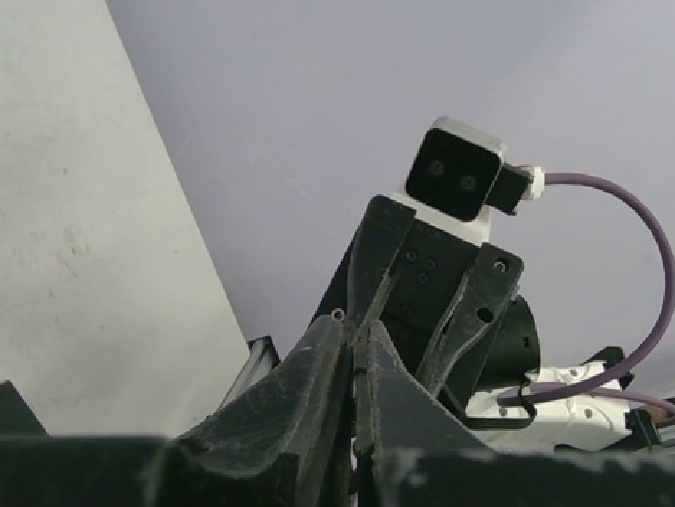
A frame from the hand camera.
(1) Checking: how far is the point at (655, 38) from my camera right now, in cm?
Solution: 73.0
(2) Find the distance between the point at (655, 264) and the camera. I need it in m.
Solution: 0.847
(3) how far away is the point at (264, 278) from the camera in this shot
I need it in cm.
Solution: 85.1
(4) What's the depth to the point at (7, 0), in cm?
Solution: 54.2
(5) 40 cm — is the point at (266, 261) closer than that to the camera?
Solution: no
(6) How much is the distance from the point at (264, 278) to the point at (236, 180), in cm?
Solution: 13.7
